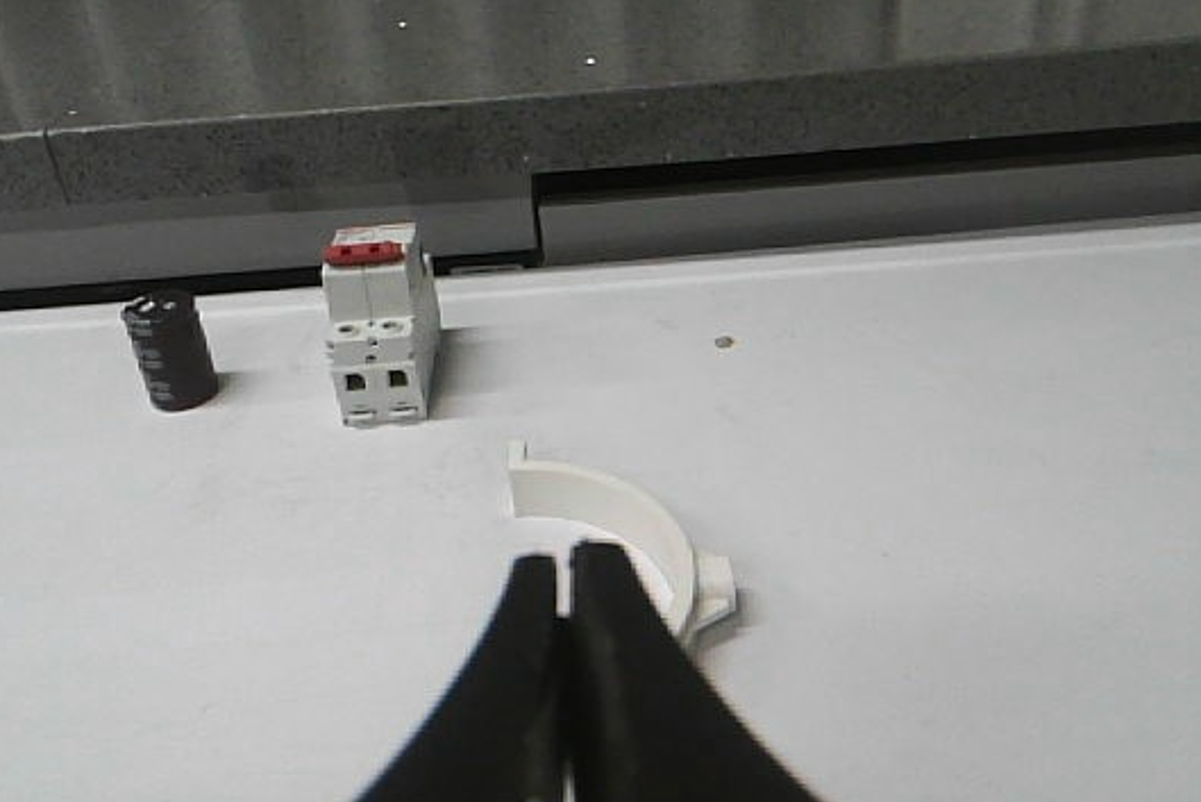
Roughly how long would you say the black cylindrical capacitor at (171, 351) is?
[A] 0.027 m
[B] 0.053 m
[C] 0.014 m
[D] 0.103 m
[B] 0.053 m
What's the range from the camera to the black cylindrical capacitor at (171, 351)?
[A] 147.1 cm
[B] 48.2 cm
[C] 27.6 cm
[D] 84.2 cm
[B] 48.2 cm
